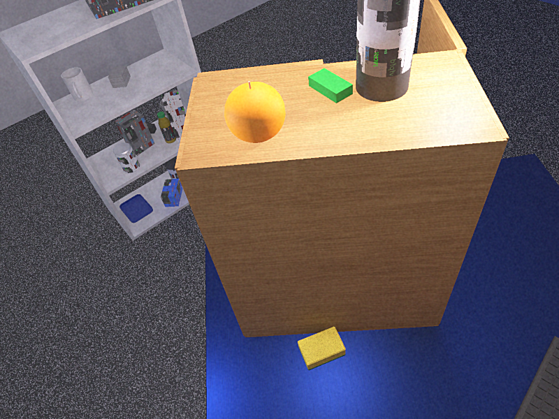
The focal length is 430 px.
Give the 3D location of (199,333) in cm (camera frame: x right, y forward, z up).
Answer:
(-30.3, 164.7, -47.0)

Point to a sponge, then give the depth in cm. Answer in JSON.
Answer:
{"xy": [321, 348], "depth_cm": 89.3}

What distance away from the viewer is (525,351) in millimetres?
873

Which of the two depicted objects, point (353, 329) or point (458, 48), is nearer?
point (458, 48)

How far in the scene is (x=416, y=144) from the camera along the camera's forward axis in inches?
21.66

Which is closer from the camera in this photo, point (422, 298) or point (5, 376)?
point (422, 298)

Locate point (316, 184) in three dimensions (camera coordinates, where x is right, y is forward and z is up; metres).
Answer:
(0.051, 0.592, 0.035)

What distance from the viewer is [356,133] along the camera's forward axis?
577 mm

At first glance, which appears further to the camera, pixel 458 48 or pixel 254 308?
pixel 254 308

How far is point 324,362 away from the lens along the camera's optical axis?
2.948 feet

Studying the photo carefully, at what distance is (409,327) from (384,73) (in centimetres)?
57.5

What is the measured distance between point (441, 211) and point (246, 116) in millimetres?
320

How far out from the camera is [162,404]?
149.1 centimetres

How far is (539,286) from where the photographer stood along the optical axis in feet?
3.150

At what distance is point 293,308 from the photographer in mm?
861

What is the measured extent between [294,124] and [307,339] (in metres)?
0.497

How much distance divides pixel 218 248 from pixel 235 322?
34.3cm

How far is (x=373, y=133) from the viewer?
57.2cm

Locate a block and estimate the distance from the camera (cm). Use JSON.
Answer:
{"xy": [330, 85], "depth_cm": 62.5}
